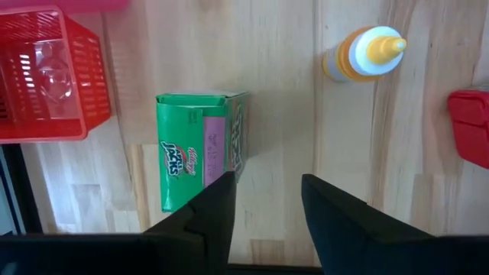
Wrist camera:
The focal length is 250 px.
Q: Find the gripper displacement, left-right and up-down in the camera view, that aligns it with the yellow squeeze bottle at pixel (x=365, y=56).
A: Correction is 5.9 centimeters to the right and 5.2 centimeters up.
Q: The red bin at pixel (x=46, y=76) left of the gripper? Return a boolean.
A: true
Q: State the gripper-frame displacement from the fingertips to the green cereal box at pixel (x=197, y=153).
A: Should be 3.8 centimeters to the left, 0.1 centimeters up and 3.2 centimeters forward.
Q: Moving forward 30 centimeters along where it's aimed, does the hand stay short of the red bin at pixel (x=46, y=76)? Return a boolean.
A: false
